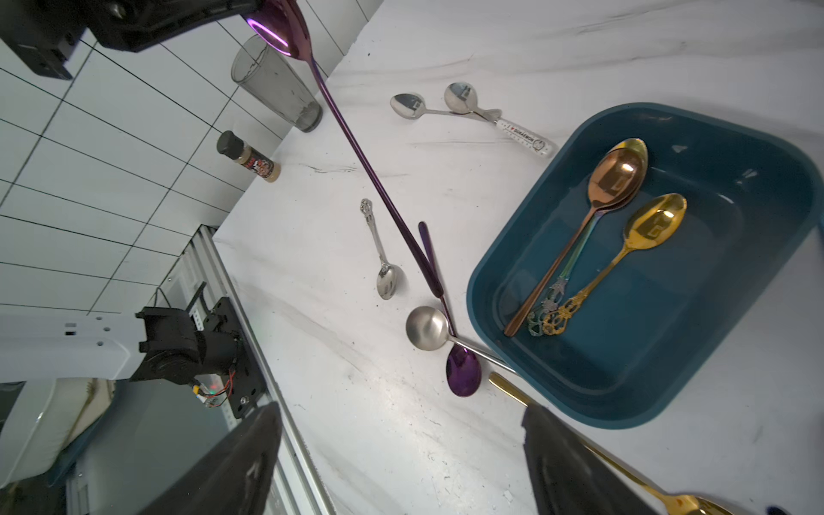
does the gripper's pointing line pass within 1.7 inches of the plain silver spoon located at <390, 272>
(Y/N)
N
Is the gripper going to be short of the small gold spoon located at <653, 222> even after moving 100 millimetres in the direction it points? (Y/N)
Y
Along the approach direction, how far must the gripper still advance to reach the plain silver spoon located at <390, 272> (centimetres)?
27.8 centimetres
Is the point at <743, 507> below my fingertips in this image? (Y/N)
Y
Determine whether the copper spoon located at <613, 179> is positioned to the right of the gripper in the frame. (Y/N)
Y
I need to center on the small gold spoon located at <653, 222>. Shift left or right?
right
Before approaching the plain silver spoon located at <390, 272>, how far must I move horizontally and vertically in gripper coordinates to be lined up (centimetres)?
left by 1.6 centimetres, down by 10.3 centimetres
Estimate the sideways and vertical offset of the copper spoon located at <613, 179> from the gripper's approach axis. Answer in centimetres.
right by 20.6 centimetres, up by 2.6 centimetres
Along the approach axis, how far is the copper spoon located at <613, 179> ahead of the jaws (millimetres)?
222 millimetres
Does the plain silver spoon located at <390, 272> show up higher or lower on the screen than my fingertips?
higher
